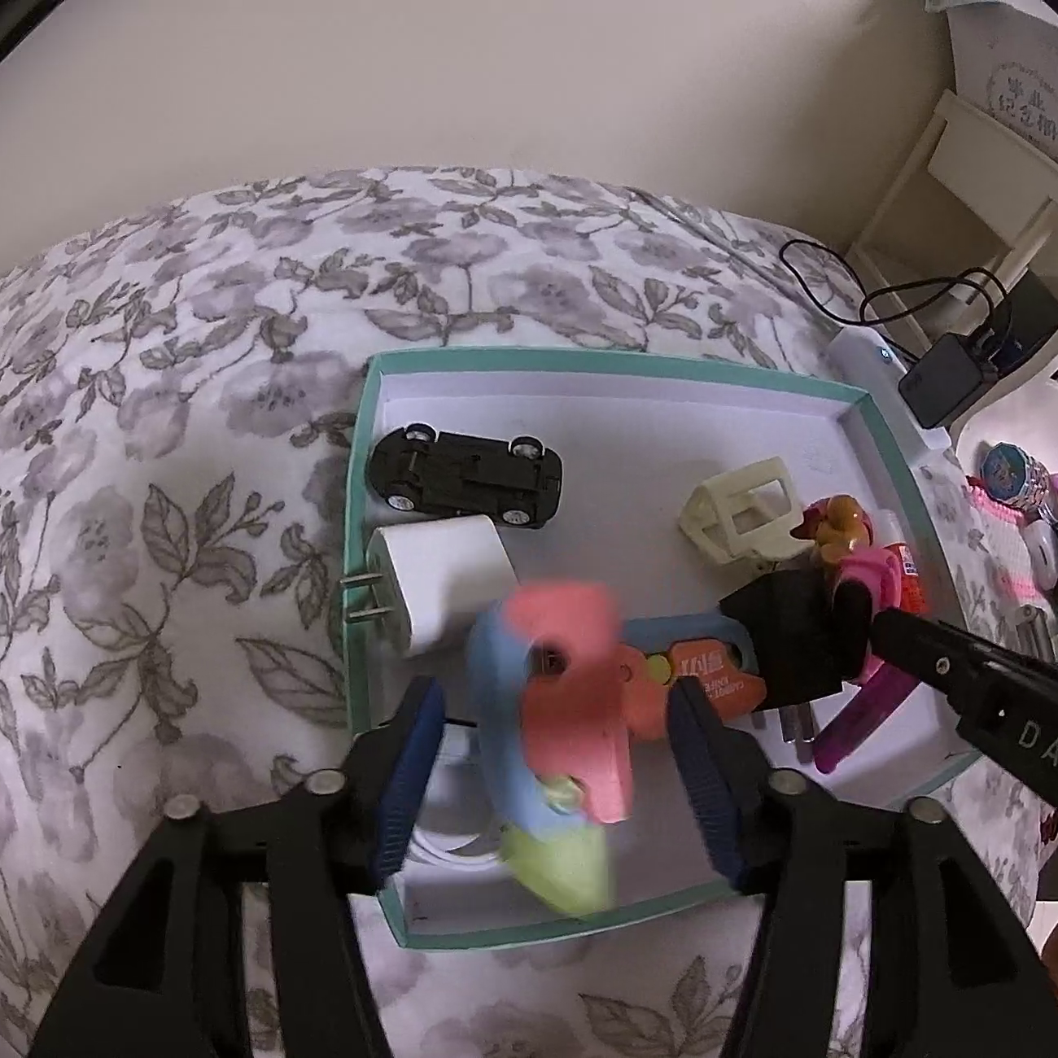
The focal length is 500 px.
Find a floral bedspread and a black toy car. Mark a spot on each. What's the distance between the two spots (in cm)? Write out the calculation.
Floral bedspread: at (140, 545), depth ≈ 17.4 cm
Black toy car: at (430, 472), depth ≈ 18.5 cm
Offset across the image ≈ 14.7 cm
Depth offset = 18.5 - 17.4 = 1.1 cm
Total distance = sqrt(offset across the image^2 + depth offset^2) = sqrt(14.7^2 + 1.1^2) = 14.7 cm
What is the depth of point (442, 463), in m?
0.187
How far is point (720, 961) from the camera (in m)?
0.148
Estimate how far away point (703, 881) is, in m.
0.161
